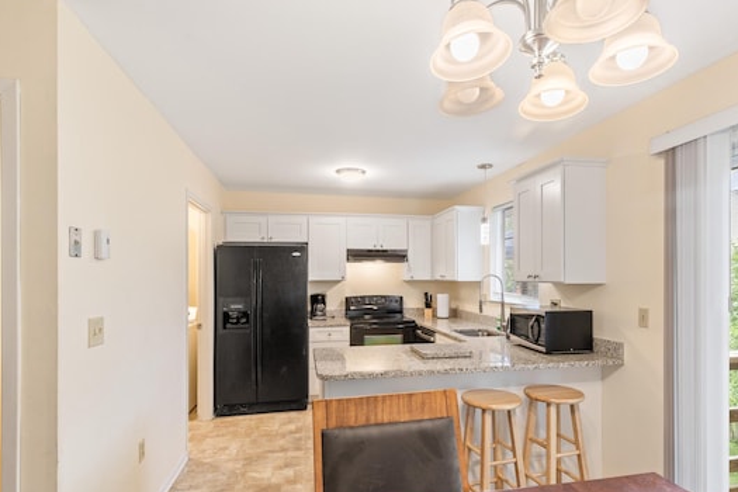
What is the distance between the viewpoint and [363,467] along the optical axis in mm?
1128

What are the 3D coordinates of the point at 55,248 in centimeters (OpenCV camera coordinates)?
(-116, 1, 149)

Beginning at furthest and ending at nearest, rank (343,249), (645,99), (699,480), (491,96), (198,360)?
(343,249) > (198,360) > (645,99) > (699,480) > (491,96)

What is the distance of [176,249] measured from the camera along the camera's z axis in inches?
113

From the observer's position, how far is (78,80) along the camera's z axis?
1.67m

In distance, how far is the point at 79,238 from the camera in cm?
163

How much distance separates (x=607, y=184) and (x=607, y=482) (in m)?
1.98

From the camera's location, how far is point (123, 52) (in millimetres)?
1905

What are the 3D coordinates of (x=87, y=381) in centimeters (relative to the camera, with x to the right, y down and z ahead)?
(-118, 57, 166)

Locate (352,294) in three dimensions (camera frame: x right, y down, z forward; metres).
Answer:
(-0.21, 0.63, 5.03)

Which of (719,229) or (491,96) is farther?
(719,229)

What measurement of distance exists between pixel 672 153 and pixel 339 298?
3.73 meters

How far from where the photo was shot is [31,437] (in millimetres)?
1445

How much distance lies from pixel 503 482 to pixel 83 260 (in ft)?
8.04

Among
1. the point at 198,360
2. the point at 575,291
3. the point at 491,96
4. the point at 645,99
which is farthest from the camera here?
the point at 198,360

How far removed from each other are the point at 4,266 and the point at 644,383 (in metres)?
3.07

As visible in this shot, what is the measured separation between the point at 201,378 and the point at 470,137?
3294 mm

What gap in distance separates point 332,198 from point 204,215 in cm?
160

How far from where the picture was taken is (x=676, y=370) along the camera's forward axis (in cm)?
198

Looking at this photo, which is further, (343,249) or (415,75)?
(343,249)

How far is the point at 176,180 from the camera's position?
2.88m

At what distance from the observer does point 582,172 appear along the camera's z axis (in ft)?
8.27

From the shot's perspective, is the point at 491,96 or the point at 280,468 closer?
the point at 491,96
